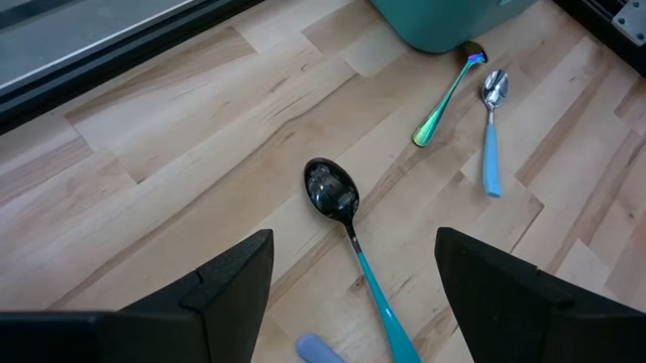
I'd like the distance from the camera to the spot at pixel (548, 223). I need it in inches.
12.8 in.
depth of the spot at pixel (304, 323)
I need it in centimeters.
25.0 cm.
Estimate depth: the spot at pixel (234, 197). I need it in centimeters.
27.2 cm.
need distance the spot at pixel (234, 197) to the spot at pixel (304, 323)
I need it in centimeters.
11.5 cm.
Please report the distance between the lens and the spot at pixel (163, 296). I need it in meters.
0.063 m.
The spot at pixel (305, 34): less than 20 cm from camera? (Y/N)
N.
